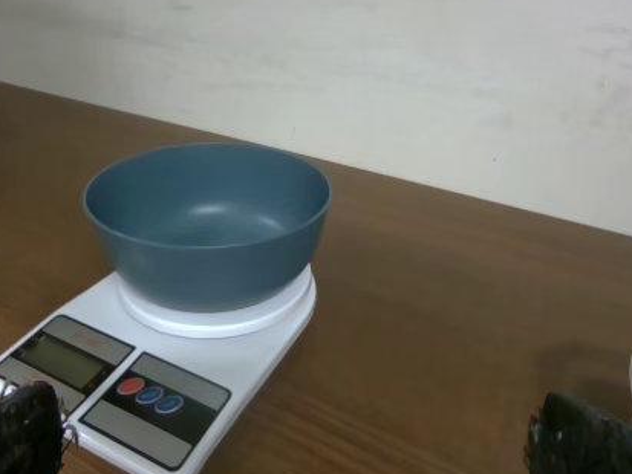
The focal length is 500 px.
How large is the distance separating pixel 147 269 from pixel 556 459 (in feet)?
0.812

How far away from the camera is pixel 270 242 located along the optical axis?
287mm

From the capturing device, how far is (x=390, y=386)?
13.33 inches

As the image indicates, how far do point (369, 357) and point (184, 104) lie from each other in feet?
1.754

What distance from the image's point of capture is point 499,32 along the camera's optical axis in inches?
20.80

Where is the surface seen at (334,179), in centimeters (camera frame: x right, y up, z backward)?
(2.3, 7.3, -63.1)

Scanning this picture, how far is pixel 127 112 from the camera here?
31.40 inches

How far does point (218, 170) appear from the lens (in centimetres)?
41.7

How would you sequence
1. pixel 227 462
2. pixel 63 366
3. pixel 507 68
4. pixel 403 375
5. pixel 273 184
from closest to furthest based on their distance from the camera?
pixel 227 462 → pixel 63 366 → pixel 403 375 → pixel 273 184 → pixel 507 68

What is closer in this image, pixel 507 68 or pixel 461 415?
pixel 461 415

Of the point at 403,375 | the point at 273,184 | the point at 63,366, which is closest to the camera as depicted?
the point at 63,366

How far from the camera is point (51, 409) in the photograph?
3.61 inches

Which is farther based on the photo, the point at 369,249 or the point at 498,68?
the point at 498,68

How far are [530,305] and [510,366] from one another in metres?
0.088

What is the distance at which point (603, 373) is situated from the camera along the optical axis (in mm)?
366

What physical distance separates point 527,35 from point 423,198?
0.205 meters

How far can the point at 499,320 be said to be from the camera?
0.409 meters

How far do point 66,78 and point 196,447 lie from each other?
0.765 m

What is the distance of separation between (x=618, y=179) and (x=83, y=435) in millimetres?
560

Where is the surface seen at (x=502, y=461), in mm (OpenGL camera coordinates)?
(110, -132, -295)

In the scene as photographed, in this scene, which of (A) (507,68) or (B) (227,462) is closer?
(B) (227,462)

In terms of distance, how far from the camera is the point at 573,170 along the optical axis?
1.834 ft

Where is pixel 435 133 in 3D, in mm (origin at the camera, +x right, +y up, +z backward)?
(144, 126, -605)
